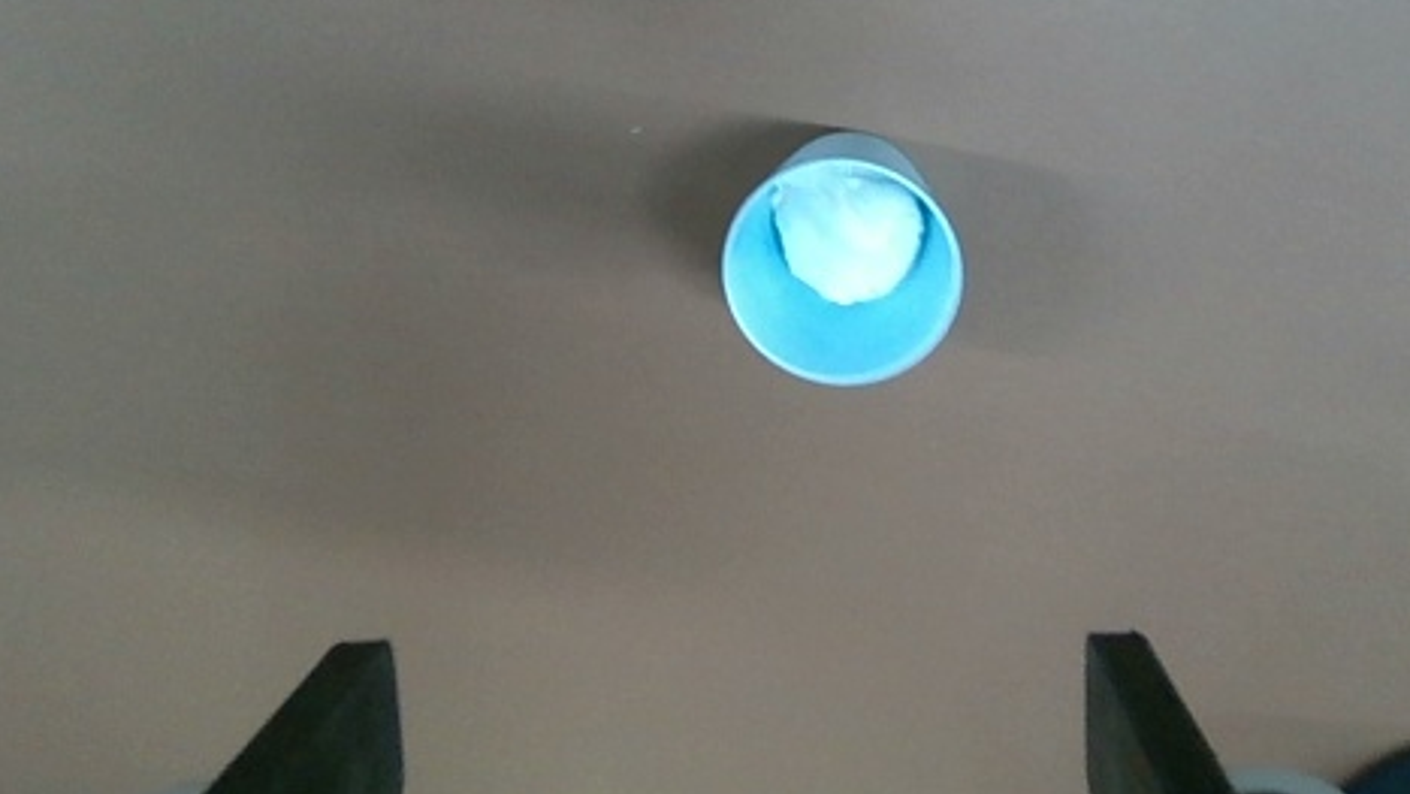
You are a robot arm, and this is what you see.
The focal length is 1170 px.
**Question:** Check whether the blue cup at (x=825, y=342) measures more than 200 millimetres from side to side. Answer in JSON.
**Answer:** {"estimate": false}

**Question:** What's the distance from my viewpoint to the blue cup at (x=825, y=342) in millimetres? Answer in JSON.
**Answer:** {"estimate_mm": 408}

